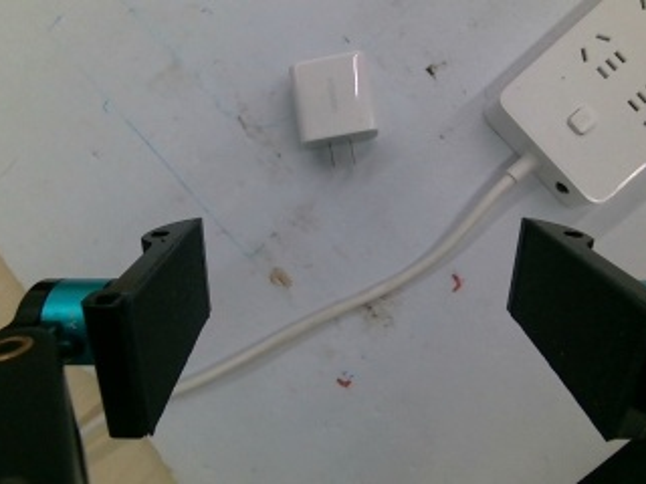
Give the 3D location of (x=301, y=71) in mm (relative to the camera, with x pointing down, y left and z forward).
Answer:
(-100, 12, 258)

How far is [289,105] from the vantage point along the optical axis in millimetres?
285

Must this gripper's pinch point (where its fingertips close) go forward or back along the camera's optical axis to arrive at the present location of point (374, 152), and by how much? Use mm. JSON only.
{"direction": "forward", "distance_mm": 168}

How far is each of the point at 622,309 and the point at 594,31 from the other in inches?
9.32

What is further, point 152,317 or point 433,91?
point 433,91

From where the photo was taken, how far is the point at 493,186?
266mm

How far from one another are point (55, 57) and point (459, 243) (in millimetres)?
298

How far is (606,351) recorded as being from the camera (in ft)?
0.258

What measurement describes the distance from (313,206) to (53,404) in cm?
23.6

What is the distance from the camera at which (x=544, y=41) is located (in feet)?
0.901

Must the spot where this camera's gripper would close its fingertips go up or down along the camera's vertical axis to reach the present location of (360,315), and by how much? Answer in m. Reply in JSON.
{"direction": "down", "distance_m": 0.040}

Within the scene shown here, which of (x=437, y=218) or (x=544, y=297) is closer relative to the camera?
(x=544, y=297)

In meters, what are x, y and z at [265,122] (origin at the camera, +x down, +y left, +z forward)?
(-0.078, 0.038, 0.286)

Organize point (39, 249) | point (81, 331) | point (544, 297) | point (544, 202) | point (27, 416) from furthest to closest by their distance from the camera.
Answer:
point (39, 249) → point (544, 202) → point (544, 297) → point (81, 331) → point (27, 416)

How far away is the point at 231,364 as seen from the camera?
287mm

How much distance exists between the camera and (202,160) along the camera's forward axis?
28.9 centimetres

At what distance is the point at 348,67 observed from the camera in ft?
0.838

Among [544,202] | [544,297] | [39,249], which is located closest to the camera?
[544,297]

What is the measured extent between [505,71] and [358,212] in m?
0.129

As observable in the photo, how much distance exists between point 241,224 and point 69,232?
0.119 metres

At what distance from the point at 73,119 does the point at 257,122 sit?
5.00 inches

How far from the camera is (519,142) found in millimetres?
259

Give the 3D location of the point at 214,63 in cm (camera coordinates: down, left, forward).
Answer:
(-11.8, 7.1, 28.9)

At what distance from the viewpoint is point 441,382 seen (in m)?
0.279

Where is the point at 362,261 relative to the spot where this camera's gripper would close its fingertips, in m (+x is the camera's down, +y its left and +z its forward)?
(0.005, -0.016, 0.169)

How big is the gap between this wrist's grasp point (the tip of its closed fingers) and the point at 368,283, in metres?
0.171

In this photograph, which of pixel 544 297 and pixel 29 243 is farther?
pixel 29 243
